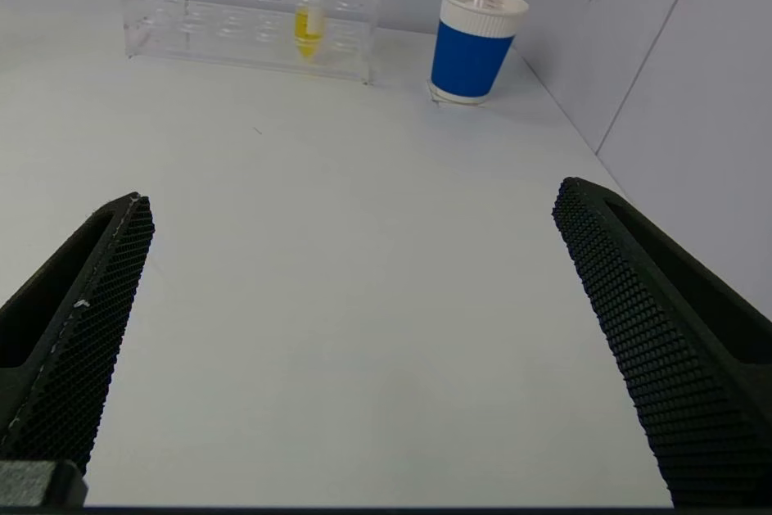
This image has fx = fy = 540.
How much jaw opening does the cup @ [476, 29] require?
About 63 millimetres, judging by the image.

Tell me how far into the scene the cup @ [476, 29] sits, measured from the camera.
Its depth is about 460 millimetres.

